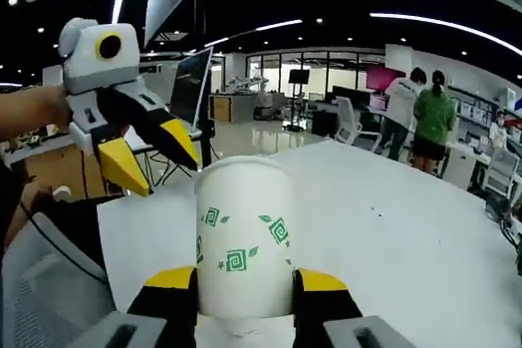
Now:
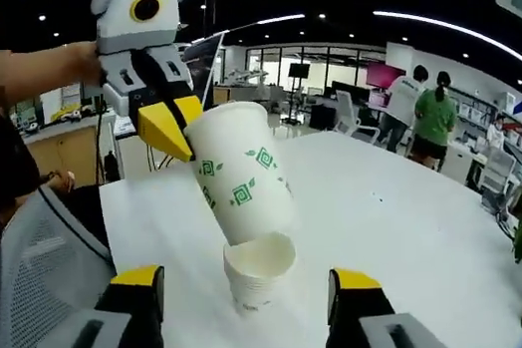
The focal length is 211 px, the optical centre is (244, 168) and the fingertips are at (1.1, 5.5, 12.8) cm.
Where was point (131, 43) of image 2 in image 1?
[98, 81]
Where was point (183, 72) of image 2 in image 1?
[158, 101]
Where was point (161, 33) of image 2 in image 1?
[125, 70]
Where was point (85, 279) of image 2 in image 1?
[82, 300]
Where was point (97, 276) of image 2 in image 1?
[94, 296]
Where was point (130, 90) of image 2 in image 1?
[92, 127]
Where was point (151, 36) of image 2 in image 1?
[116, 73]
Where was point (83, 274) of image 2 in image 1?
[83, 295]
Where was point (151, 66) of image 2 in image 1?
[122, 100]
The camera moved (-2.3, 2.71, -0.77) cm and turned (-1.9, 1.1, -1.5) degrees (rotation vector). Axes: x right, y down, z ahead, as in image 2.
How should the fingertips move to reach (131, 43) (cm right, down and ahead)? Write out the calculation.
Same point in image 1: (98, 81)
Lens distortion: too large to triangulate
Depth: about 14.7 cm
Right of the camera: about -10.3 cm
Down from the camera: about -11.4 cm
From the fingertips = (right, down, depth) - fingertips = (-10.3, -11.4, 14.7) - (1.1, 5.5, 12.8) = (-11.4, -16.9, 1.9) cm
Between the fingers? no
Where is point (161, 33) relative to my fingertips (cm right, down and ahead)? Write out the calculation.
Same point in image 1: (125, 70)
Lens distortion: too large to triangulate
Depth: about 15.8 cm
Right of the camera: about -7.8 cm
Down from the camera: about -12.8 cm
From the fingertips = (right, down, depth) - fingertips = (-7.8, -12.8, 15.8) - (1.1, 5.5, 12.8) = (-8.9, -18.3, 3.0) cm
Between the fingers? no
